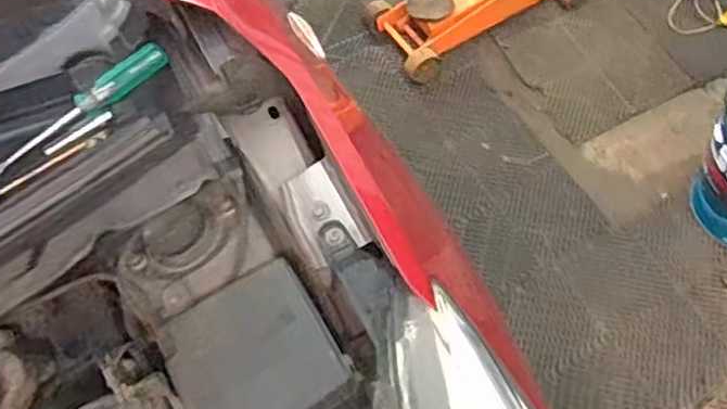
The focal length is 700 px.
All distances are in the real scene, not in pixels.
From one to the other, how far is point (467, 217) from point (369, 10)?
707mm

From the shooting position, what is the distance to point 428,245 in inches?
35.31

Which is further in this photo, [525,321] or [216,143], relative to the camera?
[525,321]

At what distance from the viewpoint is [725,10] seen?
1829 millimetres

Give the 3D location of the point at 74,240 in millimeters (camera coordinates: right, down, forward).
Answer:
(-285, 33, 786)

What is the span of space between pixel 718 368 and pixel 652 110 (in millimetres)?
694

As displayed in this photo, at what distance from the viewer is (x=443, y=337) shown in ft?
2.181

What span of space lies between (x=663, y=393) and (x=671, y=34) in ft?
3.408

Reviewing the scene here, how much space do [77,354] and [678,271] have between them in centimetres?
120.6

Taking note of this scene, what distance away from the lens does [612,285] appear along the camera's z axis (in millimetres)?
1540

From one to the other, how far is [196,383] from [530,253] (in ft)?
3.471

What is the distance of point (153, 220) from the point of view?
2.710ft

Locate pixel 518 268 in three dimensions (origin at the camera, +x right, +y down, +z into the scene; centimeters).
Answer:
(35.9, 14.8, 158.7)

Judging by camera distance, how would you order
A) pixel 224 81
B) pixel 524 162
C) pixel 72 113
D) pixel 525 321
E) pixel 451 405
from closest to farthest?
pixel 451 405 < pixel 72 113 < pixel 224 81 < pixel 525 321 < pixel 524 162

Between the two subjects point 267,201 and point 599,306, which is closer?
point 267,201

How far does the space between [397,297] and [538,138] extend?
1157 millimetres

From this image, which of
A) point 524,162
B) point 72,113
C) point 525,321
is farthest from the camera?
point 524,162

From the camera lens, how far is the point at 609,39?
74.99 inches

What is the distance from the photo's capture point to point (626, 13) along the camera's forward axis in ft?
6.284

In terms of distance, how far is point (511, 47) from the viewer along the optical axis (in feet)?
6.250

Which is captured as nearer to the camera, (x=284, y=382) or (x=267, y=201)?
(x=284, y=382)

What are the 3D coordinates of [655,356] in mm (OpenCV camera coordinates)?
(625, 329, 1436)

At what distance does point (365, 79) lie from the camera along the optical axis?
1.918 metres
